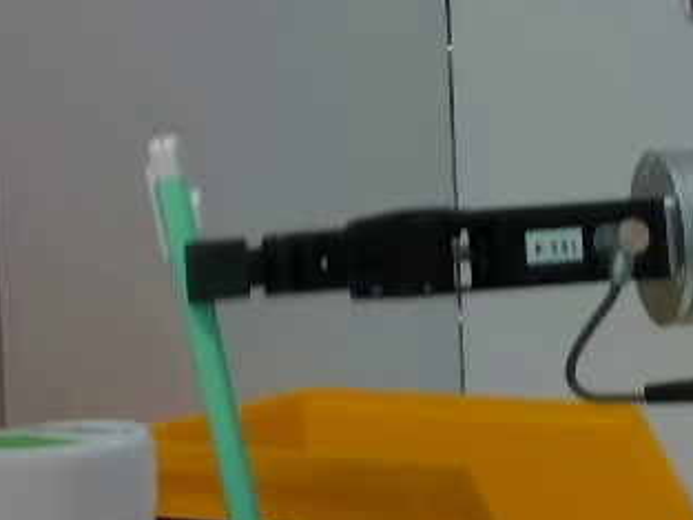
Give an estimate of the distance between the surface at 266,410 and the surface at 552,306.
Approx. 307 millimeters
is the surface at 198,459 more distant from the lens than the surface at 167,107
No
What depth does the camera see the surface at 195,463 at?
Approx. 534 millimeters
